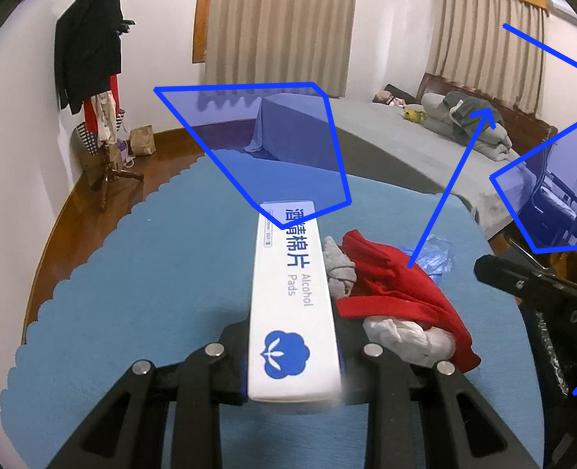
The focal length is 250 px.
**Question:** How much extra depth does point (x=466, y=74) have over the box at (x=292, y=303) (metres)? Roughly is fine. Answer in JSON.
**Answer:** {"answer_m": 1.7}

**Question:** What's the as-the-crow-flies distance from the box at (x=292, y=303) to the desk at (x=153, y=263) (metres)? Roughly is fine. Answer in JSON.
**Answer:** {"answer_m": 0.2}

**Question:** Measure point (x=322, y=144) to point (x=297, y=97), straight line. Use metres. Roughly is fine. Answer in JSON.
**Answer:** {"answer_m": 0.7}

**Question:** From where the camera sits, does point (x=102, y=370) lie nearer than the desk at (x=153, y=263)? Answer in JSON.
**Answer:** {"answer": true}

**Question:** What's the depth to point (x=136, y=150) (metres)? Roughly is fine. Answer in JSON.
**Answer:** {"answer_m": 1.8}

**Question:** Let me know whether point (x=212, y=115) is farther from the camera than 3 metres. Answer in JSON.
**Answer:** {"answer": false}

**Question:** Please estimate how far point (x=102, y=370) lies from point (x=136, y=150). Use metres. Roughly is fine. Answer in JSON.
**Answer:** {"answer_m": 2.2}

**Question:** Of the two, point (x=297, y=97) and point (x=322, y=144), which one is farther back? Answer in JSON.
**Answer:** {"answer": "point (x=297, y=97)"}

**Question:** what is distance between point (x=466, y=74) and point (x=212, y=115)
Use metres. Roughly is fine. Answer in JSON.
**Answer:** {"answer_m": 2.8}

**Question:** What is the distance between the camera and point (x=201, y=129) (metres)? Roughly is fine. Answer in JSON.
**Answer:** {"answer_m": 2.1}

